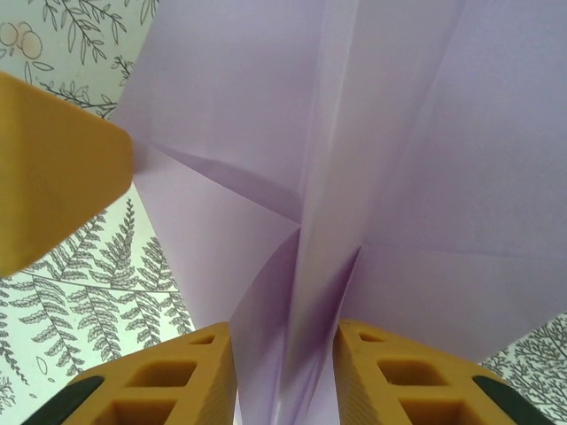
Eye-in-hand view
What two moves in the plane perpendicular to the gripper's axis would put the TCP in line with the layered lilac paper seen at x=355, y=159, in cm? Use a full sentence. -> The alignment correction needed for the layered lilac paper seen at x=355, y=159 in the gripper frame is 2.1cm right and 4.0cm up.
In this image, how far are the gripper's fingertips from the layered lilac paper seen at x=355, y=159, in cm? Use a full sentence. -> The distance from the fingertips to the layered lilac paper is 5.5cm.
